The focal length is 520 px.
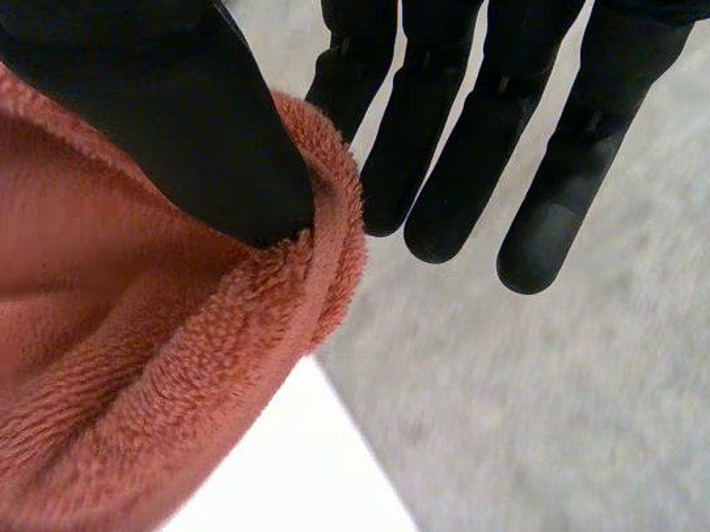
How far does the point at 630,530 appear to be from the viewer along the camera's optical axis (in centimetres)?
57.0

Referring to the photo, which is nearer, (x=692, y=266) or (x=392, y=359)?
(x=692, y=266)

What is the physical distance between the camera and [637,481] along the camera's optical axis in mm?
573

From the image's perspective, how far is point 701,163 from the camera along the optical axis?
585mm

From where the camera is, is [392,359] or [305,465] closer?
[305,465]

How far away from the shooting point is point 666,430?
568mm

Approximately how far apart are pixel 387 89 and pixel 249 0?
1.083 ft

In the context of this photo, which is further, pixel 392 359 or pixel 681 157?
pixel 392 359

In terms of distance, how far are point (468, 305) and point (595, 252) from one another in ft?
0.56

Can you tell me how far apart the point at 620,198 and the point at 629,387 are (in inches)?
8.88

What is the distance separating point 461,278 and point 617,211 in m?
0.21

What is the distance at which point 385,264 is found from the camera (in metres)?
0.74

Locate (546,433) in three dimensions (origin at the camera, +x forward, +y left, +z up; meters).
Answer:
(0.621, -0.235, -0.205)

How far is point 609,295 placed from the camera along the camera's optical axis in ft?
2.00

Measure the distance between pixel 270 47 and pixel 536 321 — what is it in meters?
0.62

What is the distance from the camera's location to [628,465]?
0.58m

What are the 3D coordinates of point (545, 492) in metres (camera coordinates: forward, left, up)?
(0.613, -0.232, -0.275)

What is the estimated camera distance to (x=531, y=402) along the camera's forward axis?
2.075ft

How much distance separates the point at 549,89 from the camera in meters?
0.67

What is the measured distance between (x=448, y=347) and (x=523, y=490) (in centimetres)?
19.7

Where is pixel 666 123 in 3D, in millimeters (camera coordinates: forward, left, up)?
(606, -372, 170)
